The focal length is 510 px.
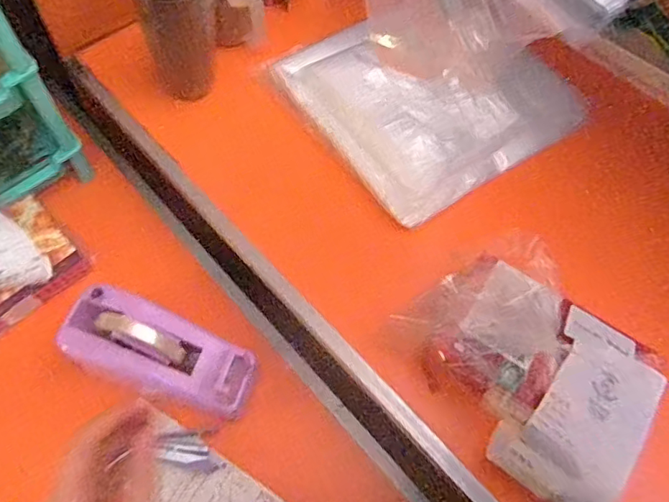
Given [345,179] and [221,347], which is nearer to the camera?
[221,347]

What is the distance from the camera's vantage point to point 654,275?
500mm

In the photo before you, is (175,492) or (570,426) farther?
(175,492)

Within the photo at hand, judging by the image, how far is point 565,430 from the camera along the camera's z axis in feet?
1.408

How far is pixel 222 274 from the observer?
2.077 feet

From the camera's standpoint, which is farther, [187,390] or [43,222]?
[43,222]

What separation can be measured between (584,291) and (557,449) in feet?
0.584

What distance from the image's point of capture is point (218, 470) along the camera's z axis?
53.4 centimetres

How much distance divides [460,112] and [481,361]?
0.285 metres

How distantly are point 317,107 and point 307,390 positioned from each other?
1.087 ft

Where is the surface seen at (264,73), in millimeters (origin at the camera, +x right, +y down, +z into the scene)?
(-96, -240, 675)

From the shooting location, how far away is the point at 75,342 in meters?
0.502

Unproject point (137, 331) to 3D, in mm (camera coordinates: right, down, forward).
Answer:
(-186, 76, 479)

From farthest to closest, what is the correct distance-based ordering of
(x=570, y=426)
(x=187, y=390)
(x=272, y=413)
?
1. (x=272, y=413)
2. (x=187, y=390)
3. (x=570, y=426)

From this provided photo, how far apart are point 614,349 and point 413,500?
0.242 metres

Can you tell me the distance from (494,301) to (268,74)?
1.378 ft

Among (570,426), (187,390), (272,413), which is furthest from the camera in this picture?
(272,413)

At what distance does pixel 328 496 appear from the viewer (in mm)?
538

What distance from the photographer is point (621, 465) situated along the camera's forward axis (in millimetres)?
430

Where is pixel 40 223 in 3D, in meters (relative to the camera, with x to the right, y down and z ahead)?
(-0.348, -0.033, 0.583)

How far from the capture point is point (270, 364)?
1.952ft

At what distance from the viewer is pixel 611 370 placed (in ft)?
1.496

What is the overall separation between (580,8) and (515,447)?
1.077 feet
